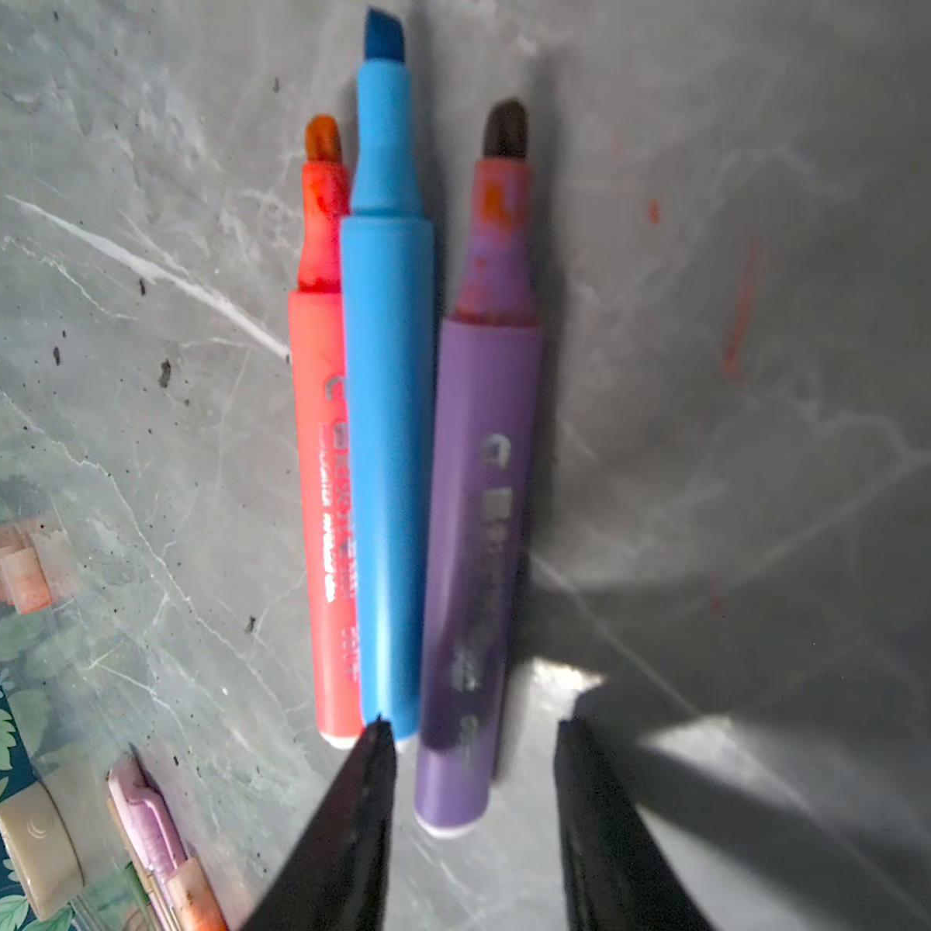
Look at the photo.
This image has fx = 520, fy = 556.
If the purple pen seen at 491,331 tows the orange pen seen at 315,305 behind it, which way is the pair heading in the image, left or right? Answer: Right.
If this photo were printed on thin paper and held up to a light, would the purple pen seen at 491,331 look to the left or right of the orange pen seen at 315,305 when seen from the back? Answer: Left.
